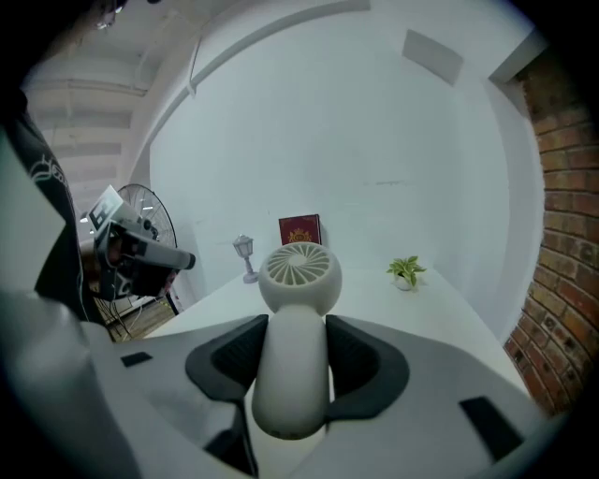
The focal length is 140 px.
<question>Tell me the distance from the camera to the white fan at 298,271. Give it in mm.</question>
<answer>Estimated at 107 millimeters.</answer>
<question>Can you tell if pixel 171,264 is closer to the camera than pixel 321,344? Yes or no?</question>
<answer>No.</answer>
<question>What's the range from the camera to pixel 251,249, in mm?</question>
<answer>527 millimeters or so.</answer>
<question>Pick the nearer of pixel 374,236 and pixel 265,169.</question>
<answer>Pixel 374,236, it seems.</answer>
